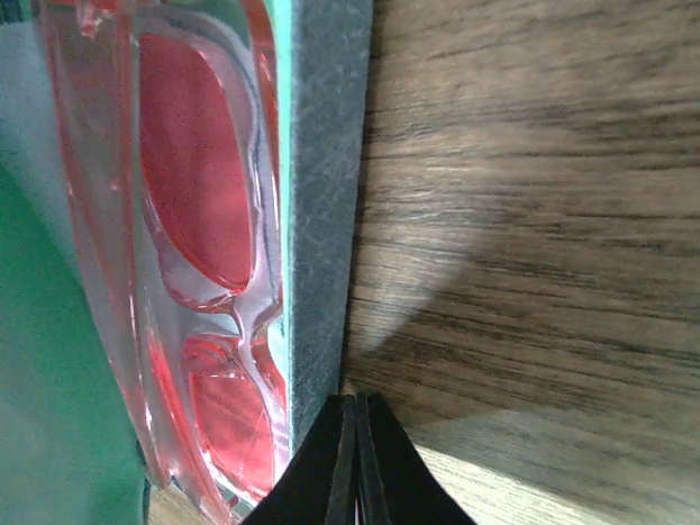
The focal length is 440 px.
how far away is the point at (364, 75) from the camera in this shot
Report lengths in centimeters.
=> 6.1 centimeters
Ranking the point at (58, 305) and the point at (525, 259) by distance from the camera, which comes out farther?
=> the point at (58, 305)
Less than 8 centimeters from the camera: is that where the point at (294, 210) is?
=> yes
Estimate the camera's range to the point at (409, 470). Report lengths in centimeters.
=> 6.2 centimeters
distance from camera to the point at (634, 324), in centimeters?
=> 5.6 centimeters
